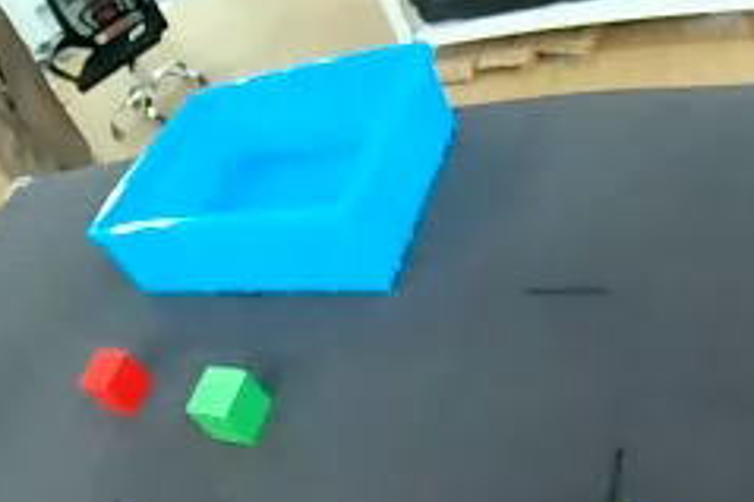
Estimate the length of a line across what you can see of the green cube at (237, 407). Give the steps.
Real span: about 4.4 cm
Opposite edges: (196, 387), (267, 422)
Span in the image = sqrt((267 - 196)^2 + (422 - 387)^2) = 79 px
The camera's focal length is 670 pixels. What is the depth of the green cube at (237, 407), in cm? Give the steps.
Distance from the camera = focal length * real span / span in the image = 670 * 4.4 / 79 = 37.3 cm
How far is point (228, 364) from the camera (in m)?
0.407
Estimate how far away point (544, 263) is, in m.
0.364
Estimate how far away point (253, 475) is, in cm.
34.4
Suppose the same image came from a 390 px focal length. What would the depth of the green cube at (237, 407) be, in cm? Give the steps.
Distance from the camera = focal length * real span / span in the image = 390 * 4.4 / 79 = 21.7 cm
